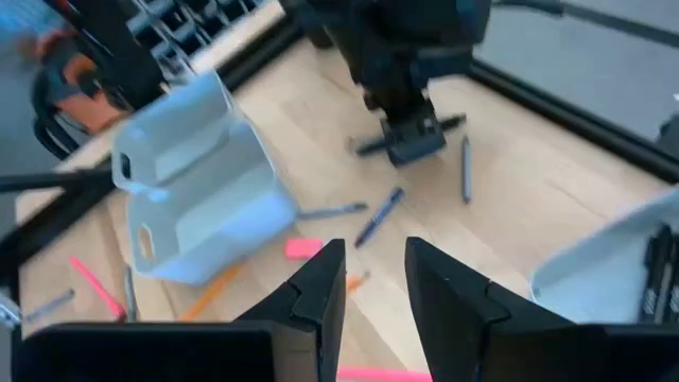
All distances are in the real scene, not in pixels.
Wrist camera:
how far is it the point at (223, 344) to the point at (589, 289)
0.357 m
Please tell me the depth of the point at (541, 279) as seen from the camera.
0.284 m
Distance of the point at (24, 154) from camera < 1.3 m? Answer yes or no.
no
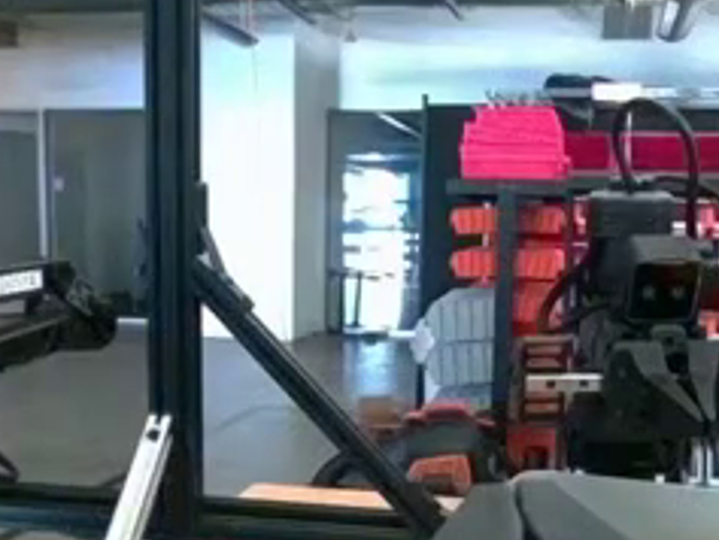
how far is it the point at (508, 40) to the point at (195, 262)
4.798 m
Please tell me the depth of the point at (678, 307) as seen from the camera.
0.616 m
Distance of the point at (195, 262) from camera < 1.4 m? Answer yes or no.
yes
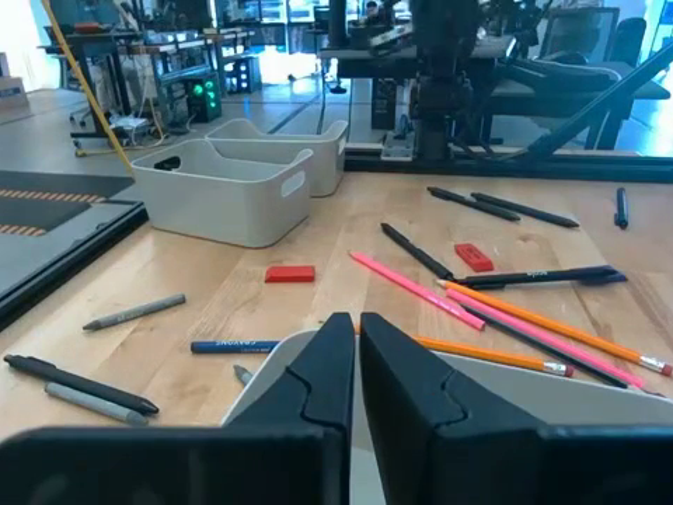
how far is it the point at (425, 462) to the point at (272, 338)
0.310 m
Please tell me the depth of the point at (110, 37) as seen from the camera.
3.533 m
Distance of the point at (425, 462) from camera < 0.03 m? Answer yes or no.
no
